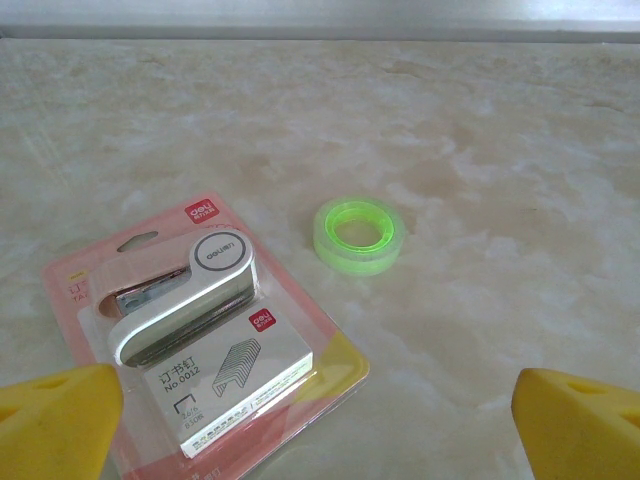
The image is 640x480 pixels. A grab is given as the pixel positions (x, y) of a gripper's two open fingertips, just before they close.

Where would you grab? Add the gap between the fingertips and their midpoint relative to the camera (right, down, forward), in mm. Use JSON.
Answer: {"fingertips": [[293, 222], [425, 244]], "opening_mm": 70, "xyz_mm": [24, -5, 208]}

